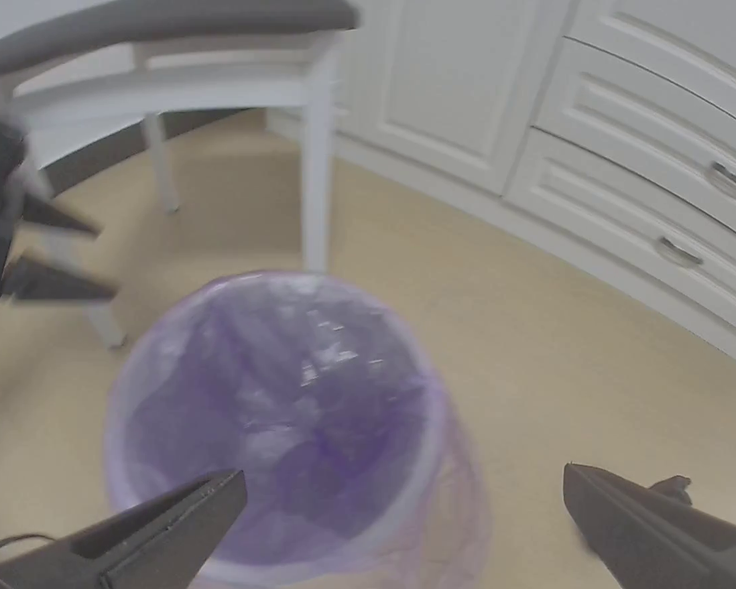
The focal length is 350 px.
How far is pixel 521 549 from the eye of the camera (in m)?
0.34

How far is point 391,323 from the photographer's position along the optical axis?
0.27 meters

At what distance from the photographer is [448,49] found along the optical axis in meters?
0.61

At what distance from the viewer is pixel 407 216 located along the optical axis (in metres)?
0.80

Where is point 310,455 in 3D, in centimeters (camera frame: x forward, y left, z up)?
(33.5, 6.0, -16.4)

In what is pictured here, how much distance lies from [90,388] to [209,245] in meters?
0.34

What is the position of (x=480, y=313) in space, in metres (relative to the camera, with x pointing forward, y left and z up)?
(0.609, -0.203, -0.035)

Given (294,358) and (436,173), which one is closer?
(294,358)

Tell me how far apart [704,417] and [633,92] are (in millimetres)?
624

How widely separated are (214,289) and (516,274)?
1.999ft

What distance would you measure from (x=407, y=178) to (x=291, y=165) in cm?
31.8

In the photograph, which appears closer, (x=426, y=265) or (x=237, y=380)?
(x=237, y=380)

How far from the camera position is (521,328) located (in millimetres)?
594

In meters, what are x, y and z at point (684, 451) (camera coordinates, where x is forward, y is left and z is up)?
(0.422, -0.538, -0.272)

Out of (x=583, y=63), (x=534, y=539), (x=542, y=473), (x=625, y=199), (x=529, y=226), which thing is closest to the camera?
(x=534, y=539)

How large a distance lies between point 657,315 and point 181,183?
1.21 m

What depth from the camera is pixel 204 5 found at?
0.21 metres

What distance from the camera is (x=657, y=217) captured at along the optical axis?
0.55 metres

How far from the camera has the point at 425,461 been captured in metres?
0.20

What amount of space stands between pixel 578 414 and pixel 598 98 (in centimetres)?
55.5

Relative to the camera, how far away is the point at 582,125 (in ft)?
1.79

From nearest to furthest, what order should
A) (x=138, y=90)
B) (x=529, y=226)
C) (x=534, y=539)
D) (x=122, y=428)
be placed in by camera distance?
(x=122, y=428)
(x=138, y=90)
(x=534, y=539)
(x=529, y=226)

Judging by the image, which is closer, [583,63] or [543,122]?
[583,63]
